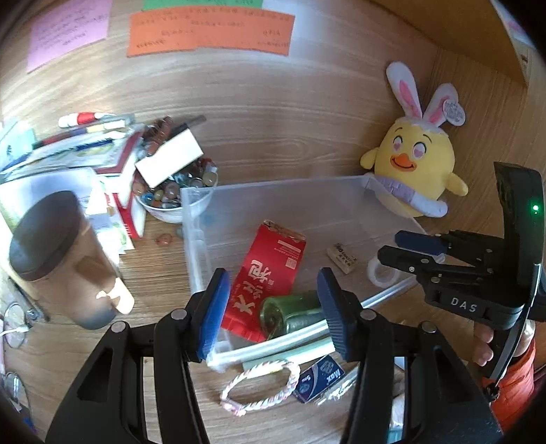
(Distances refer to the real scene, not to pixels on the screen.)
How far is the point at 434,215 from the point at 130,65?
47.5 centimetres

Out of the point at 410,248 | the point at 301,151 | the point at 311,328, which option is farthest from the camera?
the point at 301,151

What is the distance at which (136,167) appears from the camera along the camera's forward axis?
0.201 meters

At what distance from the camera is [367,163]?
37.8 centimetres

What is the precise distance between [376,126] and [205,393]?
0.469 metres

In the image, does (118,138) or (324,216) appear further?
(324,216)

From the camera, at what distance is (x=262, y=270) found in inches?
8.30

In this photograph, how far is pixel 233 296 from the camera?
185mm

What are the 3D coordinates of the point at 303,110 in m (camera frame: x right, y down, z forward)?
(0.046, -0.168, 0.293)

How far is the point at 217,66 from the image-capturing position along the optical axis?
0.211m

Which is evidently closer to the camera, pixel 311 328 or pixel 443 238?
pixel 311 328

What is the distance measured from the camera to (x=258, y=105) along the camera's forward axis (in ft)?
0.880

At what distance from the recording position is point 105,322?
0.148 m

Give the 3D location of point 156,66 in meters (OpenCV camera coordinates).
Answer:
(-0.142, -0.187, 0.182)

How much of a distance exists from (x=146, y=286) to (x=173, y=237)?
0.241 ft

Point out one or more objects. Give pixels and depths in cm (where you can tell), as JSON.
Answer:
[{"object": "blue box", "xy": [321, 378], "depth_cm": 15.2}, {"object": "brown cup", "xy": [61, 259]}, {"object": "green bottle", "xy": [292, 313], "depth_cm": 15.8}, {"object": "roll", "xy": [379, 273], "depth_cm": 21.8}, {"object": "rope bracelet", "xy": [260, 386]}]

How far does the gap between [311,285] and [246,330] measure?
9.5 centimetres

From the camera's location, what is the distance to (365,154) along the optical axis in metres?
0.385
